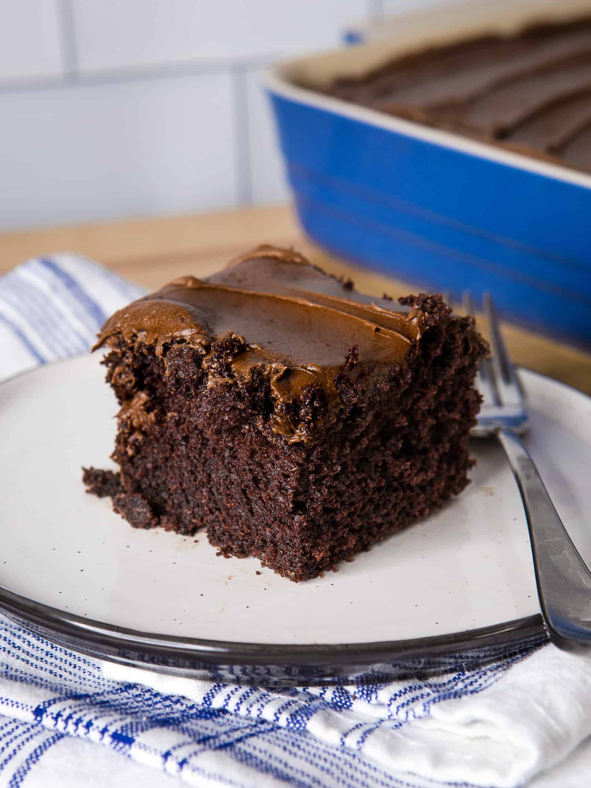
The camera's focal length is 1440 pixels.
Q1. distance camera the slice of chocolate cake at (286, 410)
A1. 31.8 cm

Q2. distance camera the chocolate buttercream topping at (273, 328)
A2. 33.8 cm

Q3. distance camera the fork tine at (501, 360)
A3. 39.7 cm

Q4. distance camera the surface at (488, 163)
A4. 43.9 cm

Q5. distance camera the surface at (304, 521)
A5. 33.1 cm

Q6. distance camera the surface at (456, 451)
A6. 36.2 cm

